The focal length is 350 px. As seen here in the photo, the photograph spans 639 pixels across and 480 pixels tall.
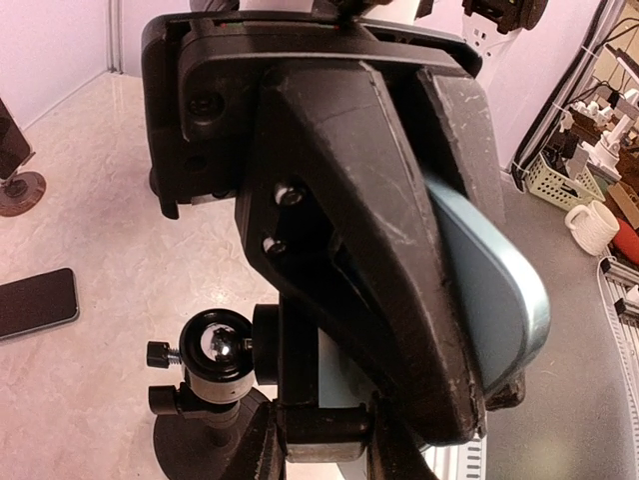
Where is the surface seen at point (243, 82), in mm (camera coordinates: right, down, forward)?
(-14, -29, 60)

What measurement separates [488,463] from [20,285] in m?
0.580

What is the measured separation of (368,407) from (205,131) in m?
0.076

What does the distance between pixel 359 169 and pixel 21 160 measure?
1.707ft

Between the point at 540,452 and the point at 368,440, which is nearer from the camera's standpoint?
the point at 368,440

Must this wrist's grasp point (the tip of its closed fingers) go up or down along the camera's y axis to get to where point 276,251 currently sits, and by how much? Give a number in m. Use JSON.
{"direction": "up", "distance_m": 0.048}

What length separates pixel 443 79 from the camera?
7.0 centimetres

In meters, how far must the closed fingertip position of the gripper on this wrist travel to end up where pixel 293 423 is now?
0.020

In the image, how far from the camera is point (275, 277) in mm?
92

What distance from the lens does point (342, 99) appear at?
0.191 ft

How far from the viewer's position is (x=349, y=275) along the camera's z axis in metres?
0.089

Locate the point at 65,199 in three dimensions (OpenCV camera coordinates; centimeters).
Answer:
(-36.6, -5.9, 41.3)

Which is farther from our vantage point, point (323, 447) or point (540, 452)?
point (540, 452)

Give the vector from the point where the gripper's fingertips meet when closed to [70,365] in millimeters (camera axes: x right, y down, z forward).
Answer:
(-259, 77, 190)

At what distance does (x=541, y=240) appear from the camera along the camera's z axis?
61.0cm

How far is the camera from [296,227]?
8.2cm

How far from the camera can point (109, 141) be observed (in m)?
0.510

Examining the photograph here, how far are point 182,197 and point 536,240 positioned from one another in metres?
0.693

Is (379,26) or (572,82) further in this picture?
(572,82)

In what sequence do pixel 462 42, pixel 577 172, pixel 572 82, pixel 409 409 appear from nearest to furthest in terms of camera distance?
1. pixel 409 409
2. pixel 462 42
3. pixel 572 82
4. pixel 577 172

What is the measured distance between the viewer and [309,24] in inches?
2.79

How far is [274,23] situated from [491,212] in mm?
61

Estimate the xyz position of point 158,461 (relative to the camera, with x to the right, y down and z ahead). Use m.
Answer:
(-0.141, 0.191, 0.242)

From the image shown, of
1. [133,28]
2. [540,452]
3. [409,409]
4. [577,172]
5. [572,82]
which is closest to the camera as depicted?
[409,409]

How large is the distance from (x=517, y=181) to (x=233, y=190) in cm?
80.2

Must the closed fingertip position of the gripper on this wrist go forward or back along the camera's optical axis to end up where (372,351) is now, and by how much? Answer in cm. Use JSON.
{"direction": "back", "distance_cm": 2.2}

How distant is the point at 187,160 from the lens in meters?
0.079
